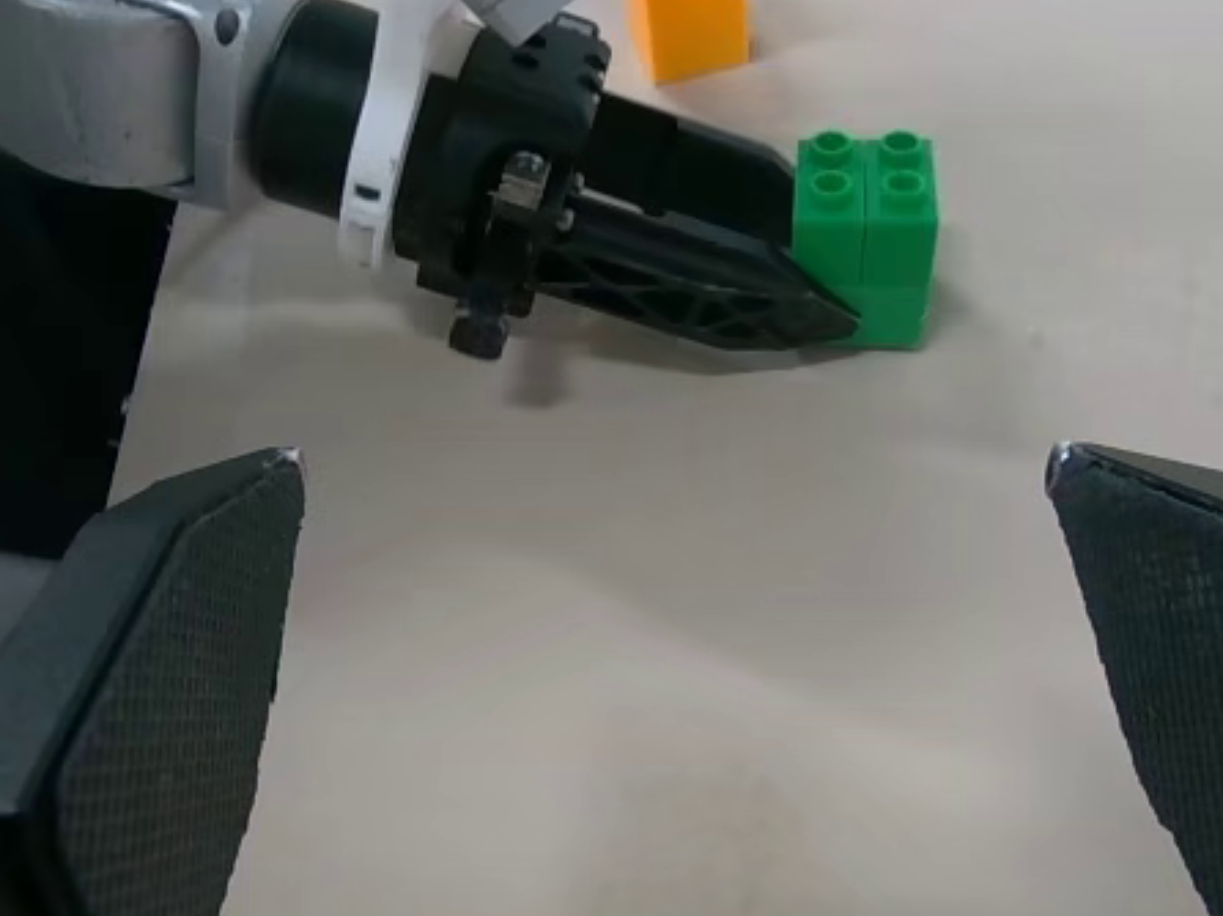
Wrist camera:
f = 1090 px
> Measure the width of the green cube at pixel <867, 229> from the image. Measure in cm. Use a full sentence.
The green cube at pixel <867, 229> is approximately 2.9 centimeters in width.
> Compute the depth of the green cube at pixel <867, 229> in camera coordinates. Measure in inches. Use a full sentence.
The green cube at pixel <867, 229> appears at a camera distance of 8.8 inches.
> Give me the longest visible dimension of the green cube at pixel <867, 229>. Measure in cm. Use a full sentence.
The physical length of the green cube at pixel <867, 229> comes to roughly 4.6 centimeters.
